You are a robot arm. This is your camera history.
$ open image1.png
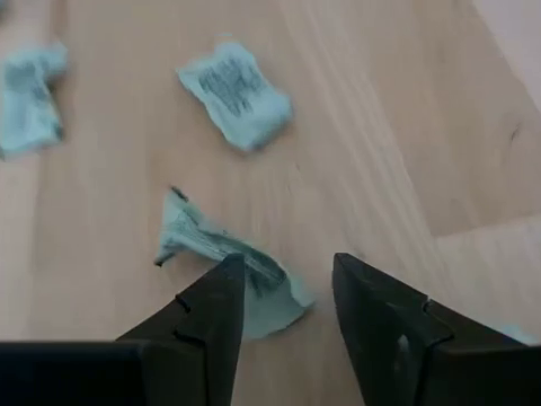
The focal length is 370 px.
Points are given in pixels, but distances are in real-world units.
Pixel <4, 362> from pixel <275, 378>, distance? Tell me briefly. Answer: About 8.4 centimetres apart.
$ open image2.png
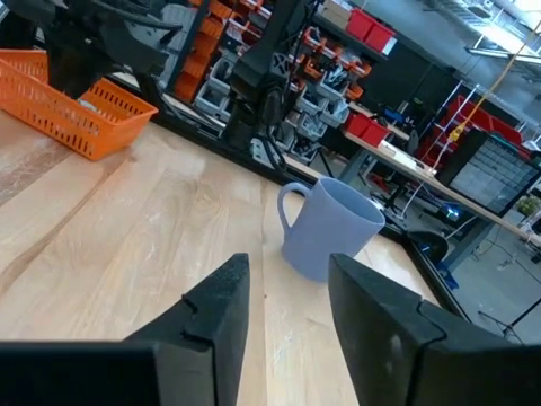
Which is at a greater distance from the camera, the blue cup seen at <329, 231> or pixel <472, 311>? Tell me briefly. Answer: pixel <472, 311>
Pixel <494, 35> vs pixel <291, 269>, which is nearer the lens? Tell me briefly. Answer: Pixel <291, 269>, it seems.
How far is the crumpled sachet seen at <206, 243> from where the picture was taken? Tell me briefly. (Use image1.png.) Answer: Approximately 11.7 centimetres.
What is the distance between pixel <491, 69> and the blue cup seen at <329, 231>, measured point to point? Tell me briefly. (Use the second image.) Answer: roughly 527.2 centimetres
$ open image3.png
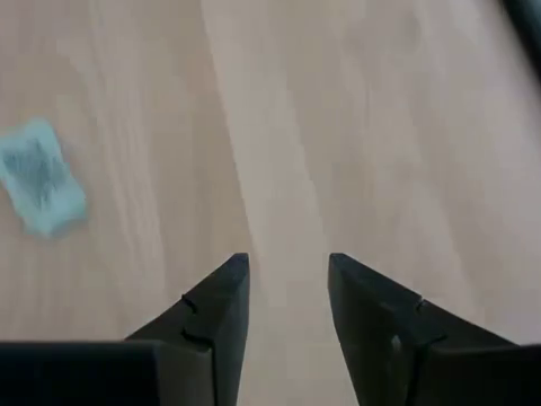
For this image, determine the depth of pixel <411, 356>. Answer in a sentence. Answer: It's 6.2 centimetres away.
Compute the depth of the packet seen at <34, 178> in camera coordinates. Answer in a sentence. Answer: It's 16.6 centimetres away.
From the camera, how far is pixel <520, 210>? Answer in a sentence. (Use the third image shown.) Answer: It's about 28.3 centimetres away.
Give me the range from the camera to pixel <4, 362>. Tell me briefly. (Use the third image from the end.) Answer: 3.4 centimetres or so.
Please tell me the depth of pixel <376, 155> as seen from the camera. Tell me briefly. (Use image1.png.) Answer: Roughly 13.0 centimetres.
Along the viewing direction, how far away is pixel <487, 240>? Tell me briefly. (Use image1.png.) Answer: About 11.2 centimetres.
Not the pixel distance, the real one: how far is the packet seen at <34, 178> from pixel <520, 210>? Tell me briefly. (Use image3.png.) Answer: approx 32.2 centimetres
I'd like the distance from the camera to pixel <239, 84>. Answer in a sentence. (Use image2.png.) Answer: Pixel <239, 84> sits about 56.1 centimetres away.
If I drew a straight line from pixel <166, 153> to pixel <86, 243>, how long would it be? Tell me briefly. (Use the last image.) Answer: Straight line: 6.3 centimetres.
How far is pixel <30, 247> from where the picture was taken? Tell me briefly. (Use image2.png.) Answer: Estimated at 25.4 centimetres.
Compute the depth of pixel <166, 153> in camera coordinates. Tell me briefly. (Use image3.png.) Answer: 19.8 centimetres or so.
